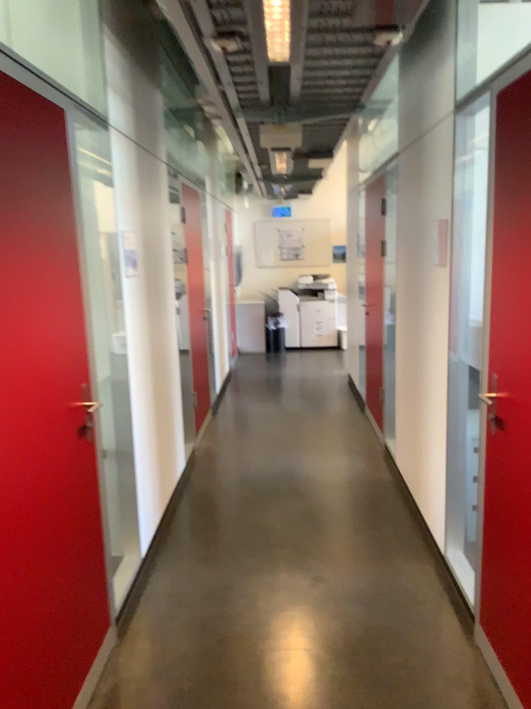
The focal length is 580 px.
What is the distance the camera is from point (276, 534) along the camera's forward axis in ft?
10.9

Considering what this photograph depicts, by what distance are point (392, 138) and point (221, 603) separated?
3.25 metres

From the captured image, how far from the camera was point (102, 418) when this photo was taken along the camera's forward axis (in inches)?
85.4

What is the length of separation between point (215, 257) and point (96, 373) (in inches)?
91.3

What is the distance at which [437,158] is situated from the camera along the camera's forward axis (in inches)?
121

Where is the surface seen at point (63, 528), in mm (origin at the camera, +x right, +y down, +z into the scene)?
(-637, 577, 1855)

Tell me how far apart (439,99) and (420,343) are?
1.44 m

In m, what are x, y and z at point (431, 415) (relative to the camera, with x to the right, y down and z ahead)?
(0.95, 0.39, 3.31)

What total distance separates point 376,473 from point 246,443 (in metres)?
1.15

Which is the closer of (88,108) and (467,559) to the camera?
(88,108)

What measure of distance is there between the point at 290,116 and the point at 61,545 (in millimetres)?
2317

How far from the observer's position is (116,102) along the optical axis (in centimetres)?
306

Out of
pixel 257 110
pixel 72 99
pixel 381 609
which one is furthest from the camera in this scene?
pixel 257 110

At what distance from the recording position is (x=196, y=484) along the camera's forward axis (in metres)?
4.00

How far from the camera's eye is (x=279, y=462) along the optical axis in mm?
4410

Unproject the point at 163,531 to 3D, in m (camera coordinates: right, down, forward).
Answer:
(-0.56, 1.03, 3.25)

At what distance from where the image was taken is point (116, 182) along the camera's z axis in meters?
2.36

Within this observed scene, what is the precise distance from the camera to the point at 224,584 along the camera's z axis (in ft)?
9.29

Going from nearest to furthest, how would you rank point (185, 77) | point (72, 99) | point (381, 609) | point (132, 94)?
point (72, 99) < point (381, 609) < point (132, 94) < point (185, 77)

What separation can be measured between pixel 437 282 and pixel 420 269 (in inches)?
10.7

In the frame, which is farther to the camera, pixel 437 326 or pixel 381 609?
pixel 437 326

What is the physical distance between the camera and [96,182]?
220cm
